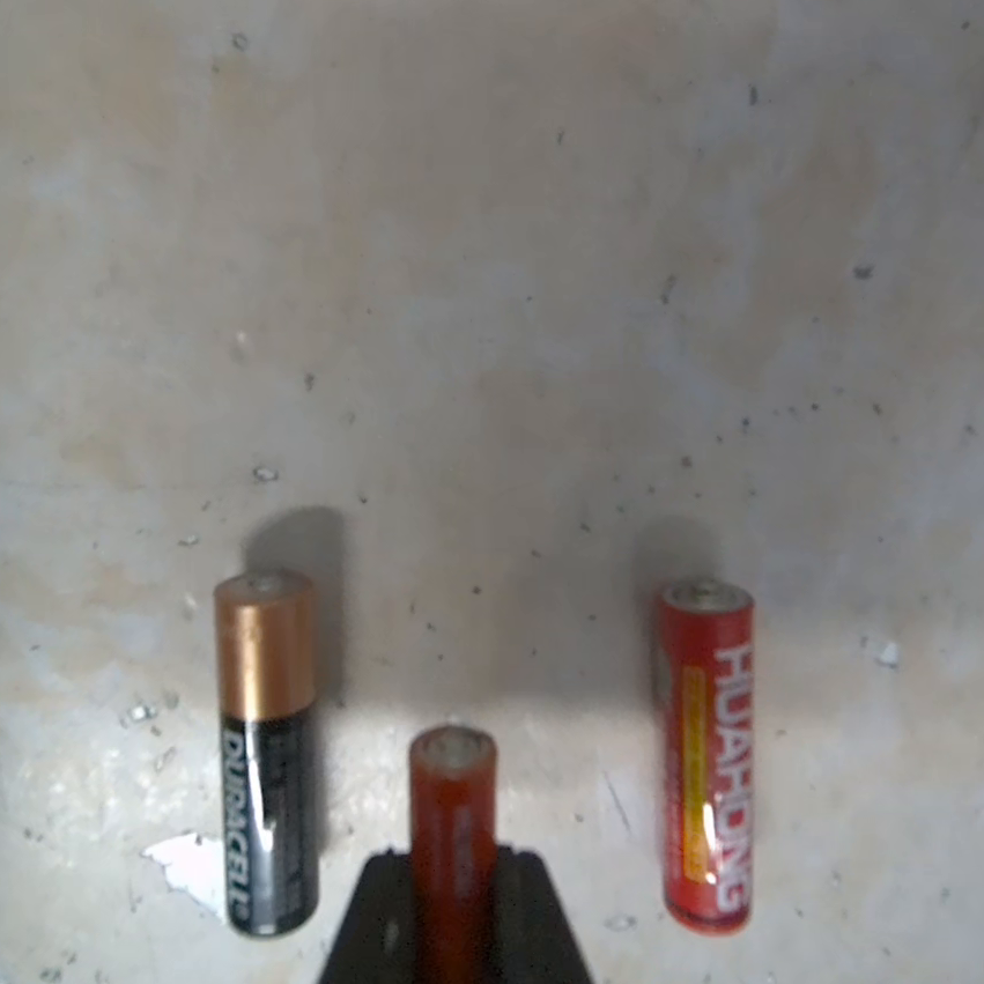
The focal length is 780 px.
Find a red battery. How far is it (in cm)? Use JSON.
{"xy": [701, 670], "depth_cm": 10.9}
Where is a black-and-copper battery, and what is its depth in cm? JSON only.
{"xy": [261, 603], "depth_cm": 10.4}
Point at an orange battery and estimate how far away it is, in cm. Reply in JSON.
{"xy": [453, 756], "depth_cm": 8.2}
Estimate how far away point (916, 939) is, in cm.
13.0
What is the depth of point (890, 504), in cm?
11.9
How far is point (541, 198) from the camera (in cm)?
11.0
